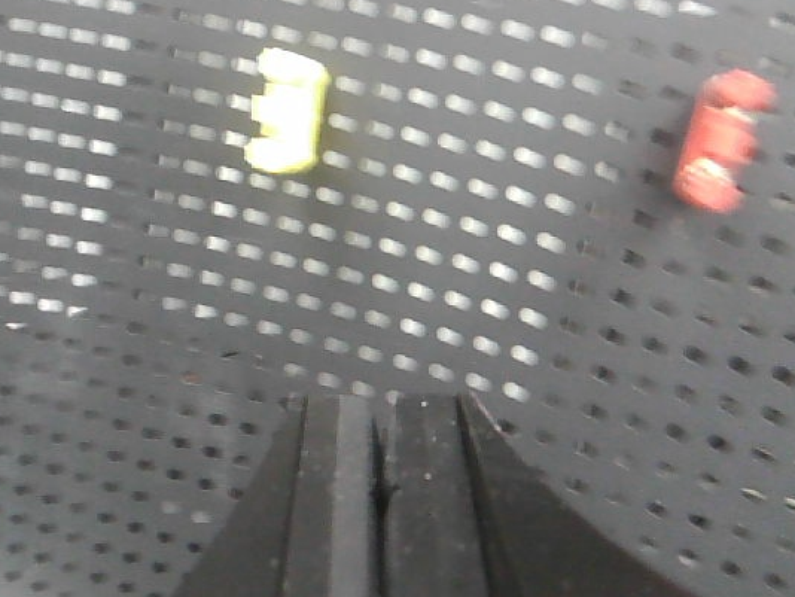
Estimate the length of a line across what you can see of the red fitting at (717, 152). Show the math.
True span ≈ 4.9 cm
Endpoints: (699, 207), (745, 72)
Span in the image = √((745 − 699)² + (207 − 72)²) = 143 px
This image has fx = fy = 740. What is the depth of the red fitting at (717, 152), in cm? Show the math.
Distance from the camera = focal length × true span ÷ span in the image = 740 × 4.9 ÷ 143 = 25.4 cm
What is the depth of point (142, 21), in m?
0.340
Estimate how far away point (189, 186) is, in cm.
34.0
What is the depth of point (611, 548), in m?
0.074
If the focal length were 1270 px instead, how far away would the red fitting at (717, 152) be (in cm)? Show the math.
Distance from the camera = focal length × true span ÷ span in the image = 1270 × 4.9 ÷ 143 = 43.5 cm
